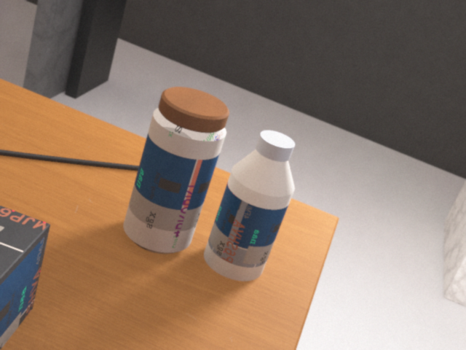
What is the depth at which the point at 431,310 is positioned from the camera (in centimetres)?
192.1

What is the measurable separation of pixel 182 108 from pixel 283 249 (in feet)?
0.66

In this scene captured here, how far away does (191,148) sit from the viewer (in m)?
0.56

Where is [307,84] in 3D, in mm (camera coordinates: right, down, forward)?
(317, -381, 2962)

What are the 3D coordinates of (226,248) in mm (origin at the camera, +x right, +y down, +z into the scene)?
(-5, 63, 599)

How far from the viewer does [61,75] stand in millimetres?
2388

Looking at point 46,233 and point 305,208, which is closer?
point 46,233

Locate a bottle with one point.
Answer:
(252, 209)

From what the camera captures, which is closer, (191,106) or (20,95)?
(191,106)

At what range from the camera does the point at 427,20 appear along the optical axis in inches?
107.19

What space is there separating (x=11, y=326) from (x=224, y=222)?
201 mm

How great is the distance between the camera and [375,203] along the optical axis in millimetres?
2429

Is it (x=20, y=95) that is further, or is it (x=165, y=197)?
(x=20, y=95)

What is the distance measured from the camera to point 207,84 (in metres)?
2.98

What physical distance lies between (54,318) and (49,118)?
329 millimetres

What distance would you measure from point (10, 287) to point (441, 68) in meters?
2.58

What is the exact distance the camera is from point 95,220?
0.63 meters

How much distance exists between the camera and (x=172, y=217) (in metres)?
0.59
